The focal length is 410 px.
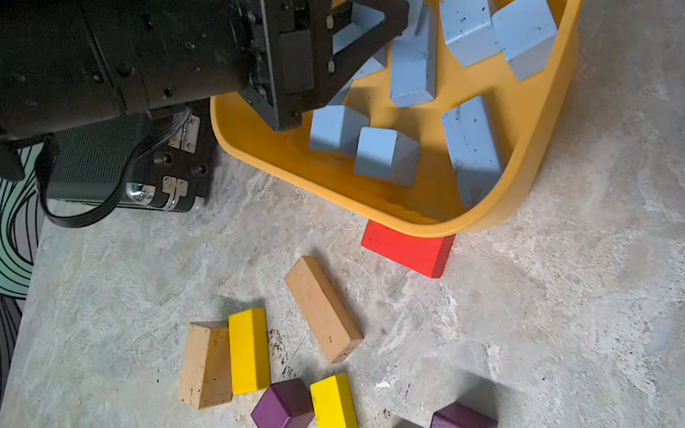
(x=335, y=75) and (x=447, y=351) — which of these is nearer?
(x=335, y=75)

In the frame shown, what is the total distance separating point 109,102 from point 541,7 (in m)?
0.212

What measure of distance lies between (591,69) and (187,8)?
0.689 feet

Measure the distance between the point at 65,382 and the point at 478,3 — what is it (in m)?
0.578

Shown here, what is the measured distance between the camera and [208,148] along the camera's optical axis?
1.388 ft

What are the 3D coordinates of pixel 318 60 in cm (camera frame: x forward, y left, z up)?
(20.7, 0.9, 6.9)

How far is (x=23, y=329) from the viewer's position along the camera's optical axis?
0.624 meters

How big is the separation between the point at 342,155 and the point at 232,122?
9.1cm

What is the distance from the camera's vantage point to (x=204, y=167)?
414mm

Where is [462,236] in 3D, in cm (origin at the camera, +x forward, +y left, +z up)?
(25.6, -7.9, -1.4)

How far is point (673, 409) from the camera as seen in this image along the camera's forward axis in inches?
6.78

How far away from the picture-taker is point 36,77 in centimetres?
17.1

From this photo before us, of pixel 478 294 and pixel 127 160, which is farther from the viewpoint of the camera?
pixel 127 160

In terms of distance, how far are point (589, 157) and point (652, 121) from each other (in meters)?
0.035

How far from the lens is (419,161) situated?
281 mm

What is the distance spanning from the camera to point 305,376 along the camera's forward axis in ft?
1.040

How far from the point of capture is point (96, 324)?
0.515m

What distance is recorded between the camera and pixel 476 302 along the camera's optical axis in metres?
0.243

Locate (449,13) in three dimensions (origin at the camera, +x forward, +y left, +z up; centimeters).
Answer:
(25.2, -6.8, 11.5)

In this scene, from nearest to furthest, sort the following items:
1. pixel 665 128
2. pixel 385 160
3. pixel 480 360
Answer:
pixel 665 128 < pixel 480 360 < pixel 385 160

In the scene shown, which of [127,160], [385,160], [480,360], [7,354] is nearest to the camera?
[480,360]

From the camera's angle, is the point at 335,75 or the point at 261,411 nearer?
the point at 335,75

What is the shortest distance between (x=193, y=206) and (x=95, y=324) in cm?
21.3
